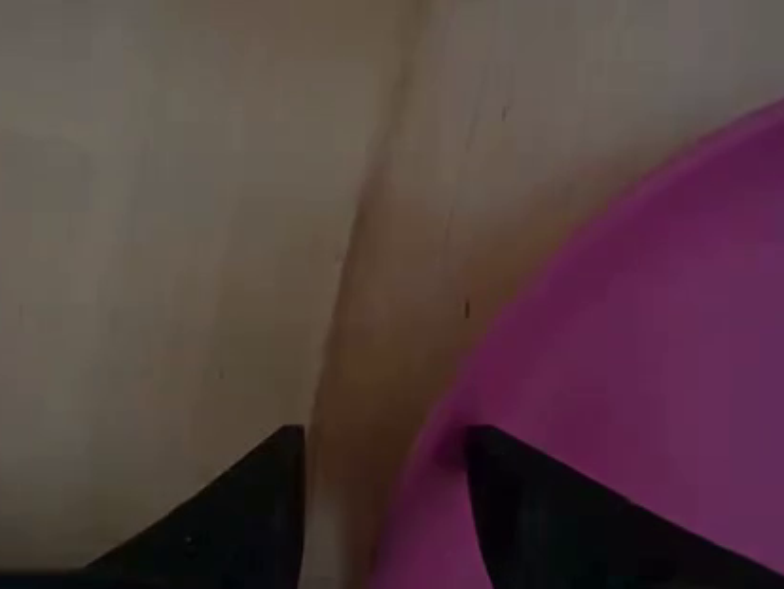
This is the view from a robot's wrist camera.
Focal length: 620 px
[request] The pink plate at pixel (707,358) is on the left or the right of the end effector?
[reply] Right.
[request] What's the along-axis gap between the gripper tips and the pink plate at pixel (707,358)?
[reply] Roughly 0.7 cm.
